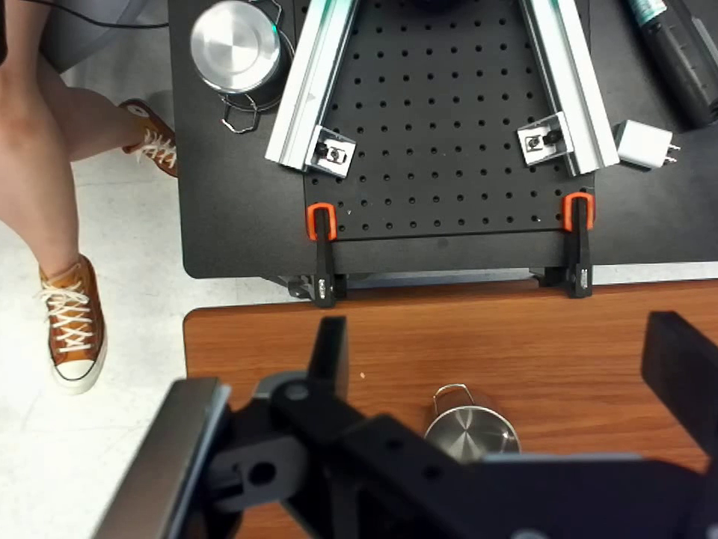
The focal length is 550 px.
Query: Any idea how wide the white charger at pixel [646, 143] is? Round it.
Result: About 2 inches.
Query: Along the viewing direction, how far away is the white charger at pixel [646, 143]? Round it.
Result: About 22 inches.
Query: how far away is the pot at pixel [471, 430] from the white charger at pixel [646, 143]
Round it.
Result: About 14 inches.
